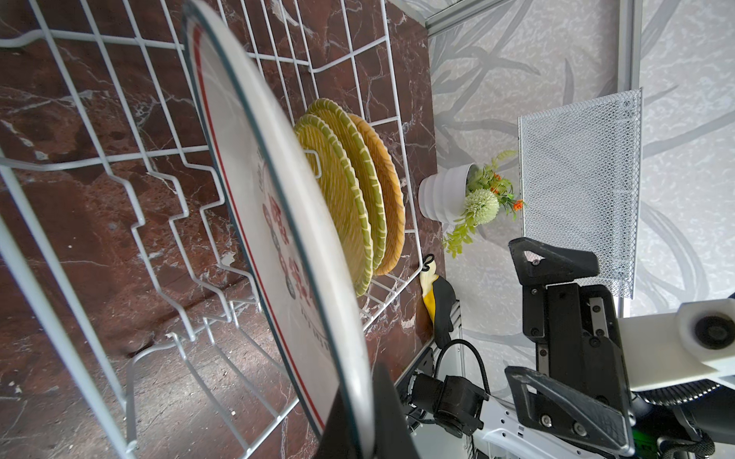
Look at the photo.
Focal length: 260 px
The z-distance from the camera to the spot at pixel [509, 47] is 0.609m.
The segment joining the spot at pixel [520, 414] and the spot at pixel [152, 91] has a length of 0.401m.
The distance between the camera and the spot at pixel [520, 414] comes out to 0.208m.
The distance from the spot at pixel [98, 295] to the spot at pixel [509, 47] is 0.812m.
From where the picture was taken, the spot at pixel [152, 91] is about 0.230m away.
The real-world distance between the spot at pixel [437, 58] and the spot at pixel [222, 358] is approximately 0.786m.
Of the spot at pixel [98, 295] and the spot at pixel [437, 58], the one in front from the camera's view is the spot at pixel [98, 295].
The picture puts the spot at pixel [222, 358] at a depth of 0.280m.
